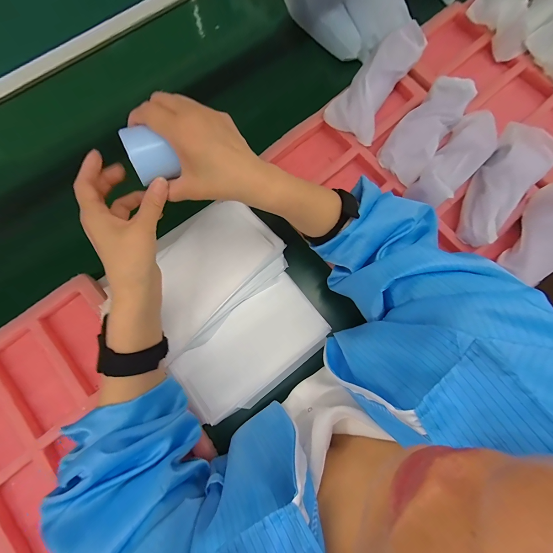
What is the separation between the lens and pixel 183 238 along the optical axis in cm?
39.8

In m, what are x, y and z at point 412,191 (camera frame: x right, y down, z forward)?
(0.209, -0.130, 0.411)

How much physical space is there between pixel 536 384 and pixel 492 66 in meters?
0.617

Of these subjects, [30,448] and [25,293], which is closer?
[30,448]

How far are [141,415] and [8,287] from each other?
1.194 m

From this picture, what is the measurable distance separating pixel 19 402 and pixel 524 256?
2.405 ft

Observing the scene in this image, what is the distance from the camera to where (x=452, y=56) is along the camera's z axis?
47.6 cm

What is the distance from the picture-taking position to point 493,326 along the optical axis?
8.12 inches

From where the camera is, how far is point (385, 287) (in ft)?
0.946

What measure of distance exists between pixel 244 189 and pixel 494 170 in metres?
0.384

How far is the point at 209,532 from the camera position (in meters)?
0.195

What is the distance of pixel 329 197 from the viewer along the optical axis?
12.81 inches

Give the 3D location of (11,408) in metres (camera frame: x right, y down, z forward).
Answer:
(-0.358, 0.178, 0.362)

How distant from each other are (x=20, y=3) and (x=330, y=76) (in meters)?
0.719

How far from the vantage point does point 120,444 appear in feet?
0.827

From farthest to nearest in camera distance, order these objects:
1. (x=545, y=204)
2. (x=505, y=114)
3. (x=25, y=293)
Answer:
(x=25, y=293) > (x=505, y=114) > (x=545, y=204)

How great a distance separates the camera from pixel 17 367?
0.390 metres

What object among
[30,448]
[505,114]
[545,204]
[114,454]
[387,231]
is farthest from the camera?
[505,114]

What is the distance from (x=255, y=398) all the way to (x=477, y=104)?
0.691 metres

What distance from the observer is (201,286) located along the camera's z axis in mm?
406

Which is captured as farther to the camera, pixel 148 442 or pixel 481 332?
pixel 148 442

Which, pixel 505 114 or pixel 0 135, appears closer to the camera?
pixel 505 114

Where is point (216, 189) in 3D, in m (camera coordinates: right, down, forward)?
(-0.060, -0.087, 0.269)
